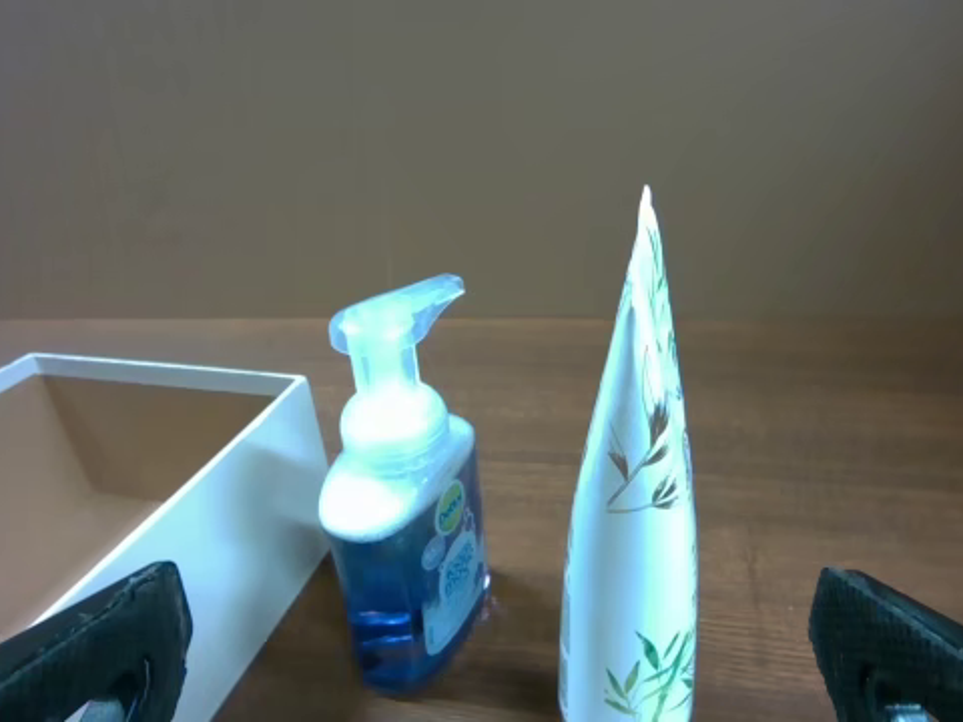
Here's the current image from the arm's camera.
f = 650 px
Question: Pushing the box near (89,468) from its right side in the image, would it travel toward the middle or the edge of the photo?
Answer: the edge

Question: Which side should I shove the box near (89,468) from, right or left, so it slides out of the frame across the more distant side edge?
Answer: left

